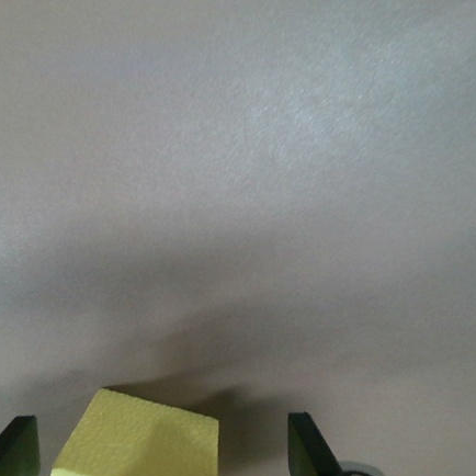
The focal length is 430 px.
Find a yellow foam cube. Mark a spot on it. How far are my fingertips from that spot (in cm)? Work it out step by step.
Where the fingertips would meet: pixel (164, 419), depth ~ 16.4 cm
Yellow foam cube: pixel (137, 461), depth ~ 16.6 cm
Forward = object depth - fingertip depth = 16.6 - 16.4 = 0.2 cm
Right of the fingertips ~ -1.1 cm
Down from the fingertips ~ 1.7 cm
Distance = sqrt(forward**2 + right**2 + down**2) = sqrt(0.2**2 + (-1.1)**2 + 1.7**2) = 2.0 cm
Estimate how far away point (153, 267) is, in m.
0.189
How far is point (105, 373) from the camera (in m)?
0.200
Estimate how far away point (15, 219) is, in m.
0.190
